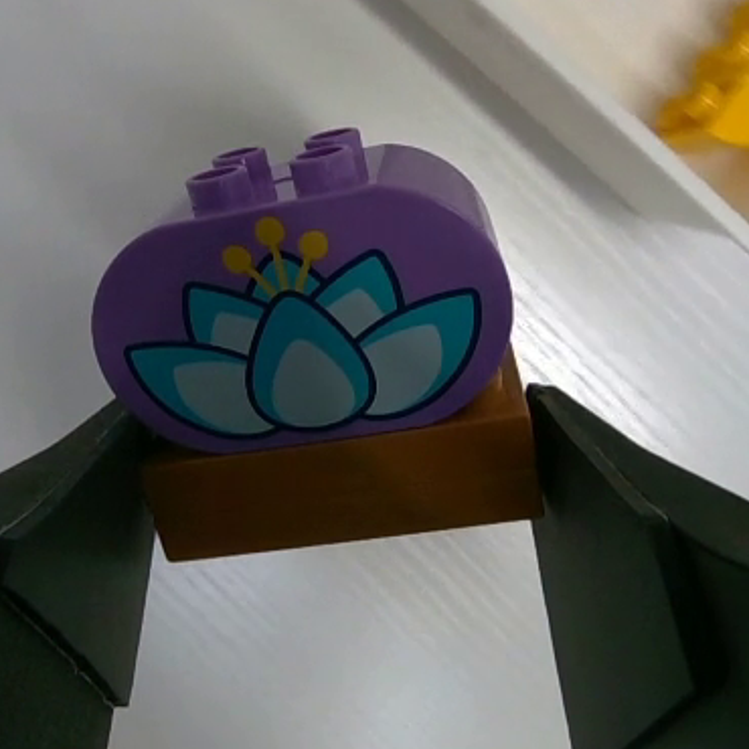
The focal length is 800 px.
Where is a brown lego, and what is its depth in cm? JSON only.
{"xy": [462, 470], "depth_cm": 12.3}
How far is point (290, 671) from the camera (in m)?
0.228
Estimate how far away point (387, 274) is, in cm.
11.2
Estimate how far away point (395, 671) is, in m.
0.229
